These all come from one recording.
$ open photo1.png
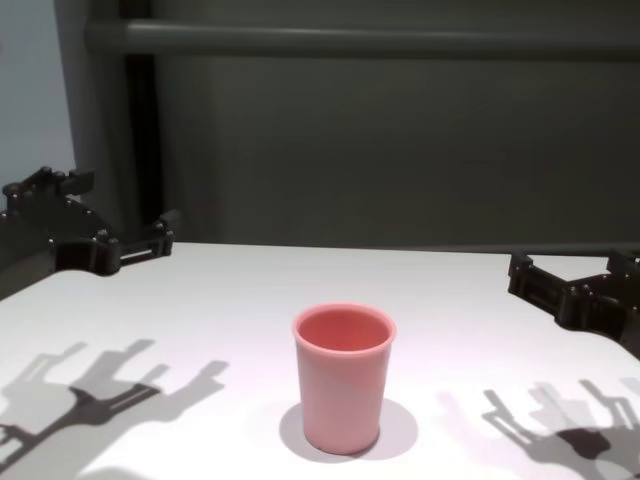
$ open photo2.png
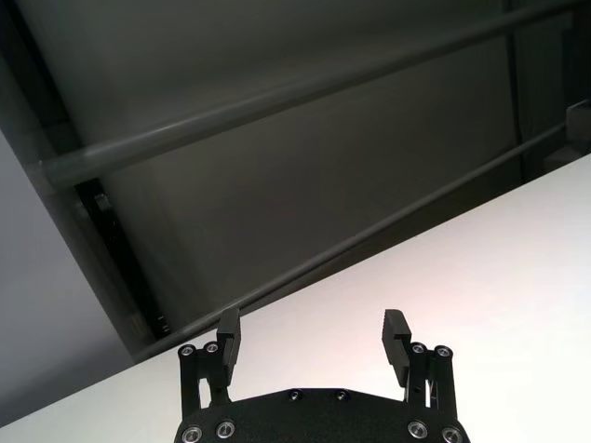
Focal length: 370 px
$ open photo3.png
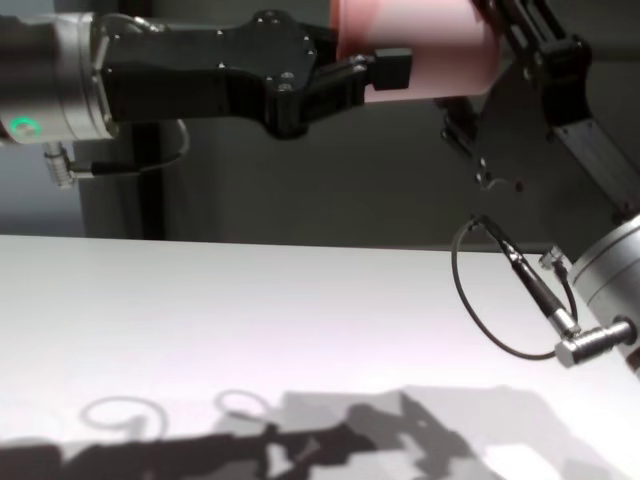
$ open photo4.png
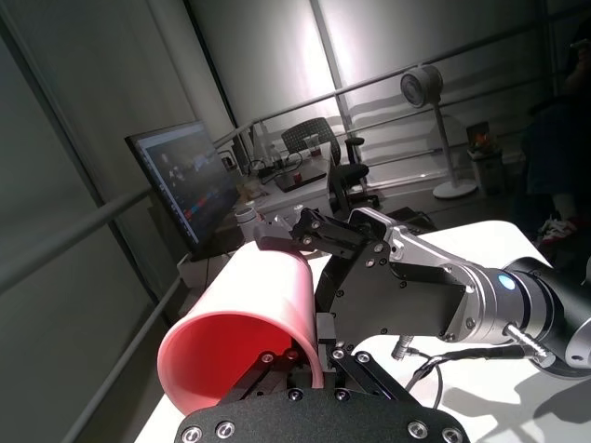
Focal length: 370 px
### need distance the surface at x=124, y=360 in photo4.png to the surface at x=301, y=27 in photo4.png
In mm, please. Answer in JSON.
{"result_mm": 3074}

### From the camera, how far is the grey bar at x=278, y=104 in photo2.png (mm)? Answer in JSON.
{"result_mm": 671}

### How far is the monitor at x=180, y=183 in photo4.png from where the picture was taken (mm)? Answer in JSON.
{"result_mm": 1121}

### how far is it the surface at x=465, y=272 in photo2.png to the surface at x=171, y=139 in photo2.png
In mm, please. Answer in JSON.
{"result_mm": 467}

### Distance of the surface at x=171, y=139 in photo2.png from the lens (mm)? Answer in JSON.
{"result_mm": 582}

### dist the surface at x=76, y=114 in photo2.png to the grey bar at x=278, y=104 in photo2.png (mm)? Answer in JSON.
{"result_mm": 409}

